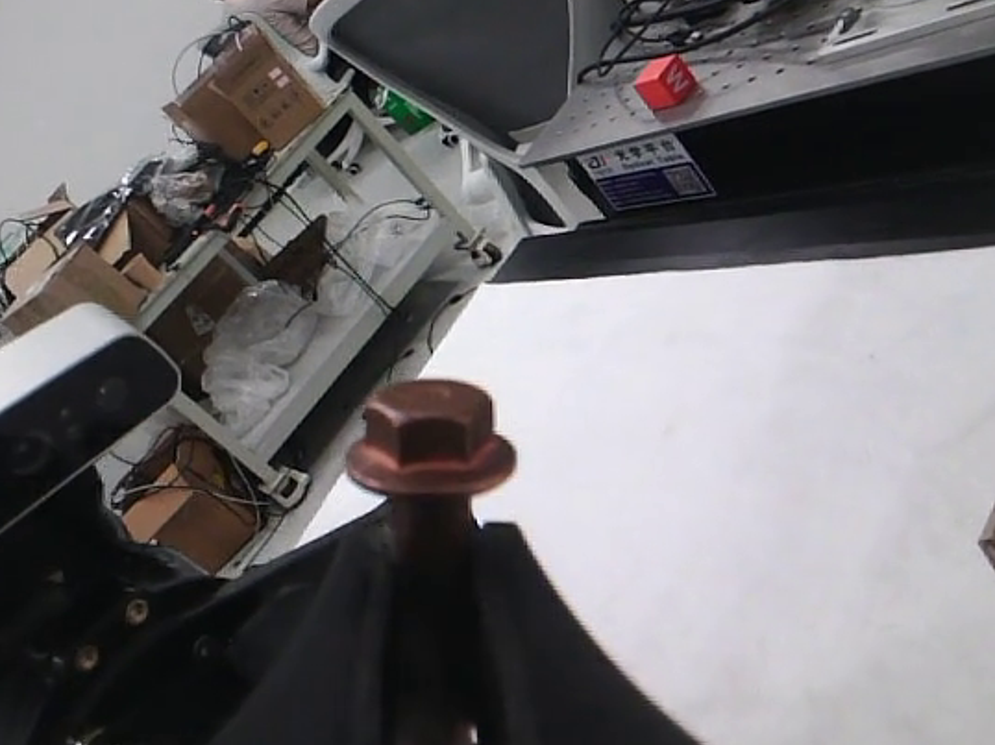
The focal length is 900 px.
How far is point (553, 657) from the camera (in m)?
0.086
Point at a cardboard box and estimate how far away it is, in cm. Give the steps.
Position in the image: (182, 516)
Edge pixels: (156, 479), (241, 547)
Size in pixels = √((241 - 156)² + (547 - 479)²) = 109 px
True size ≈ 33.1 cm
Distance = focal length × true size / size in pixels = 900 × 33.1 / 109 = 273.3 cm
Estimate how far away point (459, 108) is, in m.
1.475
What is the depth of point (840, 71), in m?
0.602
